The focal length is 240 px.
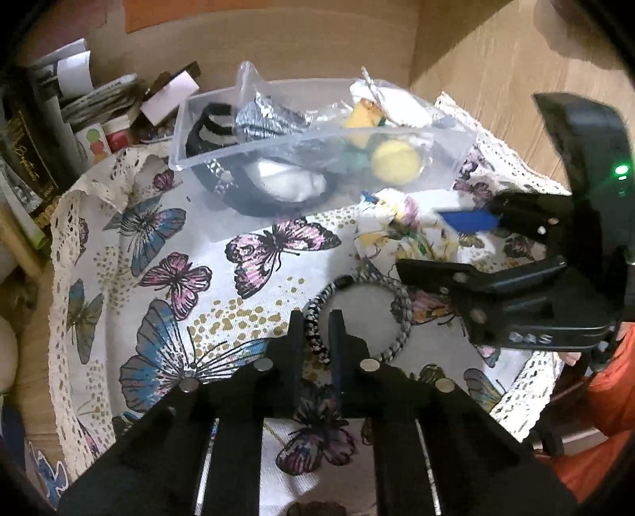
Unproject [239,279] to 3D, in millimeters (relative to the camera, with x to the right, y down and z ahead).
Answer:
(-49, 14, 146)

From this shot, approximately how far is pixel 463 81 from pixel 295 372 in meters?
0.501

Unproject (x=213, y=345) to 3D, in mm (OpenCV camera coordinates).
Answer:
(-56, 48, 117)

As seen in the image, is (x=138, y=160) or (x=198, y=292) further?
(x=138, y=160)

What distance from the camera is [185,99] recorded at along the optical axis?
185 millimetres

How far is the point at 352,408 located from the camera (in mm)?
64

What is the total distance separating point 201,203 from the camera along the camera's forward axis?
0.138m

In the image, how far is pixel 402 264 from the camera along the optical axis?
14.1cm

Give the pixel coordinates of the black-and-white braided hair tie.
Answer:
(400, 314)

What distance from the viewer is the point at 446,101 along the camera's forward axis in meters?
0.344

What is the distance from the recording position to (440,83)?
343 millimetres

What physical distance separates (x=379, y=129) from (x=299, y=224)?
0.091 metres

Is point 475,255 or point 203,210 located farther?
point 475,255

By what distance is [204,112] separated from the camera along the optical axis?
5.57 inches

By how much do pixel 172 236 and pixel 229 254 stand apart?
55mm

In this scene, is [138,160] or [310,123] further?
[138,160]

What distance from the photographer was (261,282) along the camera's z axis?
14.7 centimetres

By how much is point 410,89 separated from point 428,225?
43.3cm
